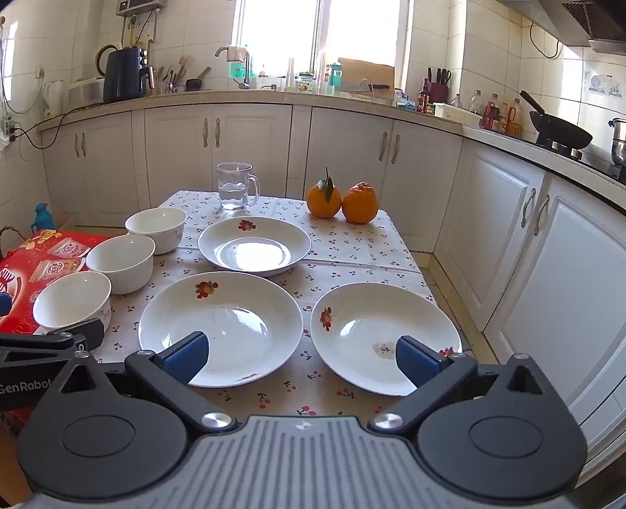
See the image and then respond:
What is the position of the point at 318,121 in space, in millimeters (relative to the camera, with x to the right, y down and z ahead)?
(70, -660, 1194)

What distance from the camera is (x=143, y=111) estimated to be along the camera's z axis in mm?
1135

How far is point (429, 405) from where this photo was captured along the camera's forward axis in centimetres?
6.0

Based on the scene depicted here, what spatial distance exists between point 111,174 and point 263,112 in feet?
3.012

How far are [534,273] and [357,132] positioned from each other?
3.098 ft

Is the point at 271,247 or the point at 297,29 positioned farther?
the point at 297,29

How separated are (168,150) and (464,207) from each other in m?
1.462

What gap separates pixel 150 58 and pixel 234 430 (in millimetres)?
2134

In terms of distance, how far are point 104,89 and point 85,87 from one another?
23.1 cm

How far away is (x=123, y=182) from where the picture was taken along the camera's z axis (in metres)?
1.338

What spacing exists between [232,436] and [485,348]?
1199 mm

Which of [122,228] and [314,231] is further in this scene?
[122,228]

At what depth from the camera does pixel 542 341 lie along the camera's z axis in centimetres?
65.7

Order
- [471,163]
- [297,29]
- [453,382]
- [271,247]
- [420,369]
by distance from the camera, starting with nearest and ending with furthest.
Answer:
[453,382] → [420,369] → [271,247] → [471,163] → [297,29]

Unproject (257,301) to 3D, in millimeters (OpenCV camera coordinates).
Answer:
(-57, 40, 363)

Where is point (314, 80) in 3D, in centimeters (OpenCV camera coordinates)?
(6.6, -109.7, 144.0)

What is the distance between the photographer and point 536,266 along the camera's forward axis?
71.9cm

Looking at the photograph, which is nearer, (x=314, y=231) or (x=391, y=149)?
(x=314, y=231)

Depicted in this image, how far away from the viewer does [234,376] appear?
273mm

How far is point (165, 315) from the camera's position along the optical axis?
0.314 metres

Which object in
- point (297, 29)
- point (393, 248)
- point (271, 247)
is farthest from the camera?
point (297, 29)

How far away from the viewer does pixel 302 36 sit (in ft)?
4.593

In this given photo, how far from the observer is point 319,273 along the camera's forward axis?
0.458 meters
